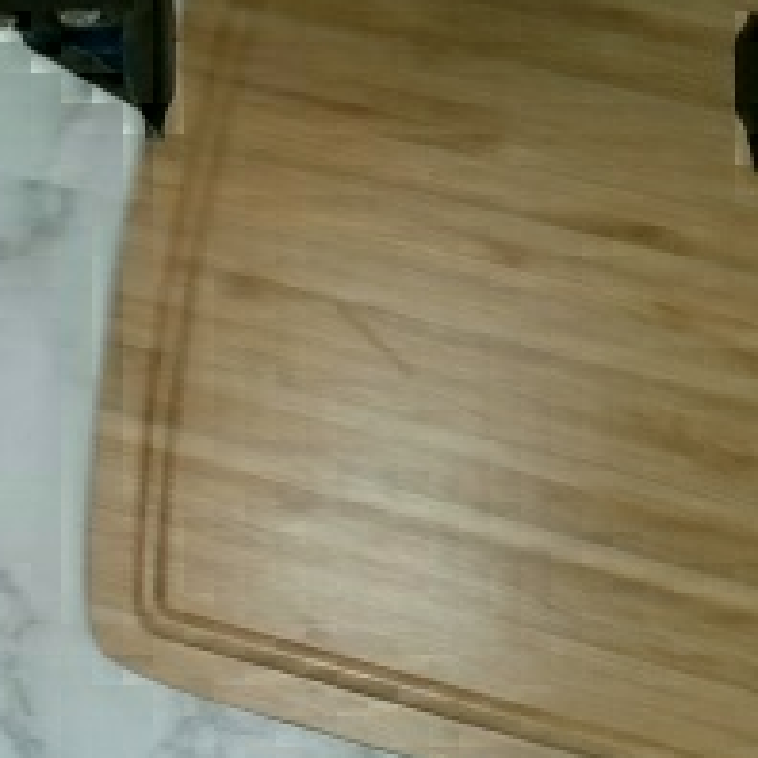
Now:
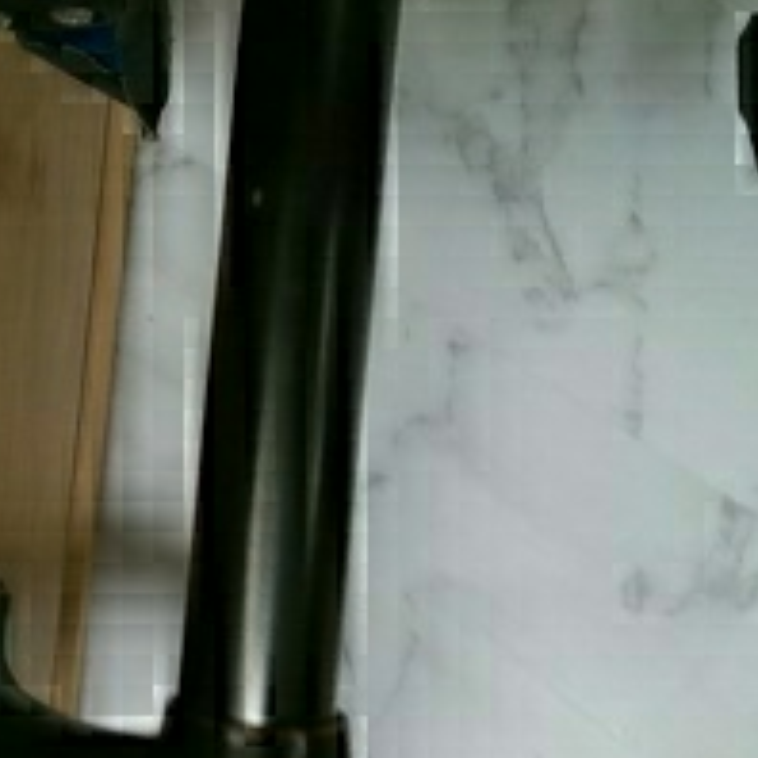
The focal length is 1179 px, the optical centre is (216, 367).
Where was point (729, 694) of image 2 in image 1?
[65, 286]
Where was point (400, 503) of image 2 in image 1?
out of view
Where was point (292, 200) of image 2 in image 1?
out of view
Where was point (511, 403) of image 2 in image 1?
out of view
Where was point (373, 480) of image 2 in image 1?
out of view
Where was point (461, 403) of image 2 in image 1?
out of view
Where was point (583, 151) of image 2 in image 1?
out of view
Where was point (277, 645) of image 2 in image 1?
out of view
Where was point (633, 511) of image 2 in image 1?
out of view
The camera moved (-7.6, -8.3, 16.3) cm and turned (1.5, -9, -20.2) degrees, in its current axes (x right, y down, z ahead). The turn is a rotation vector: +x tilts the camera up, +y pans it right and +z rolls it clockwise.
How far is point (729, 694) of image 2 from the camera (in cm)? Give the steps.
In image 1: (65, 286)
Lens distortion: small
With the camera's turn undone = (65, 286) rotated by (-1.5, 9, 20.2) degrees = (279, 302)
Shift in x = 279 - 729 = -450 px
Pixels from centre = 279 - 216 = 63 px
Depth = (focal length * move right - pixels from centre * move ahead) / shift = (1179 * (-7.6) - 63 * 16.3) / (-450) = (-8960.4 - 1026.9) / (-450) = -9987.3 / (-450) = 22.2 cm
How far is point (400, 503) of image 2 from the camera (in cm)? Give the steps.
In image 1: out of view, so can't triangulate
Estimated depth ≈ 24.0 cm
